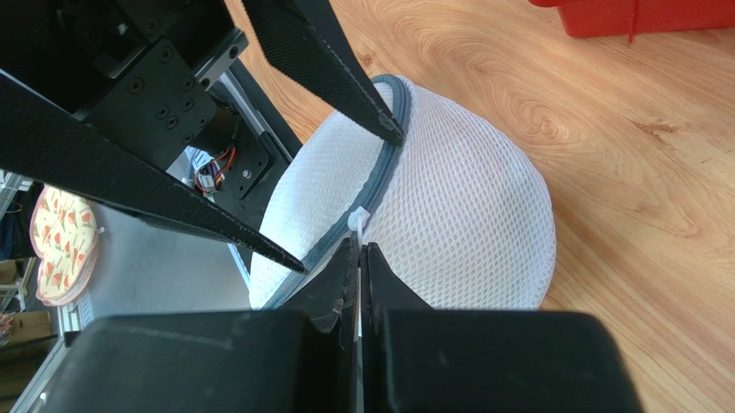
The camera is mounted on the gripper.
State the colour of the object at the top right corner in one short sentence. The object is red.
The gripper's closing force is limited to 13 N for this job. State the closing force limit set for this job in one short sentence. The closing force limit is 13 N.
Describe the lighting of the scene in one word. Bright
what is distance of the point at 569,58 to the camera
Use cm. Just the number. 27.6
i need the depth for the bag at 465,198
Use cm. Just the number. 18.3
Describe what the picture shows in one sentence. A black gripper is holding a white mesh item with a grey-blue trim above a wooden surface, with a red object at the top right and a patterned item at the left.
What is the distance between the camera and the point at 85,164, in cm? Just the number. 9.7
